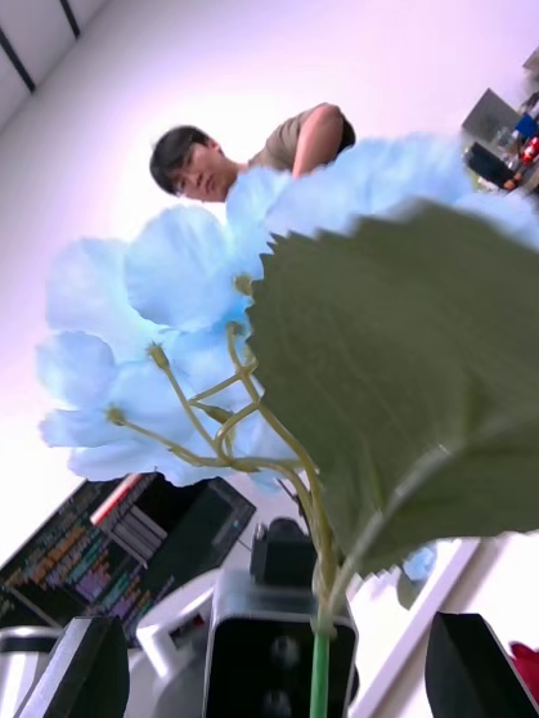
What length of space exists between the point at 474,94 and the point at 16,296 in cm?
242.3

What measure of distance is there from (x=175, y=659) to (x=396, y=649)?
368mm

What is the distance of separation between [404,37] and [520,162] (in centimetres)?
104.2

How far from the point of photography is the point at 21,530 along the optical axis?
1.906m

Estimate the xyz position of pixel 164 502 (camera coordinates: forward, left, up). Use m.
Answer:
(2.013, 0.426, -0.580)

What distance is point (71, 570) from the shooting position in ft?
5.702

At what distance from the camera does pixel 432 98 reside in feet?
8.295

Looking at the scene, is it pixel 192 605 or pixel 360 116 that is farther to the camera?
pixel 360 116

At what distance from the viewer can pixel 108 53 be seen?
2.564m

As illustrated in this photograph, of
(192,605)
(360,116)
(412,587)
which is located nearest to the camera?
(192,605)

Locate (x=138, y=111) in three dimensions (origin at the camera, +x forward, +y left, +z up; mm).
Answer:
(2517, 646, 1217)

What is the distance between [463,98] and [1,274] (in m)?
2.393

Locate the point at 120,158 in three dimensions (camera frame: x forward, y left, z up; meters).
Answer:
(2.487, 0.727, 0.973)

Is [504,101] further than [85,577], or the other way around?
[504,101]

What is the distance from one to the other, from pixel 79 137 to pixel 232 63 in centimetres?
83.6

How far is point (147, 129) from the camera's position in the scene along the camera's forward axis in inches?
98.53

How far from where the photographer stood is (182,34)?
2559 mm

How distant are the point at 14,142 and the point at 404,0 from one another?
206.2cm

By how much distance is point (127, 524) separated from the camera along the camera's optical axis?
190.5 cm

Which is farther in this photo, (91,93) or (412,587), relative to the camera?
(91,93)

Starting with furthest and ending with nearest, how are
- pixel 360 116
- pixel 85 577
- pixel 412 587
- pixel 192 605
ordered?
pixel 360 116, pixel 85 577, pixel 412 587, pixel 192 605

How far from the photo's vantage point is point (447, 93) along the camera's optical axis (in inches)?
99.71

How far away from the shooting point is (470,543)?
574mm
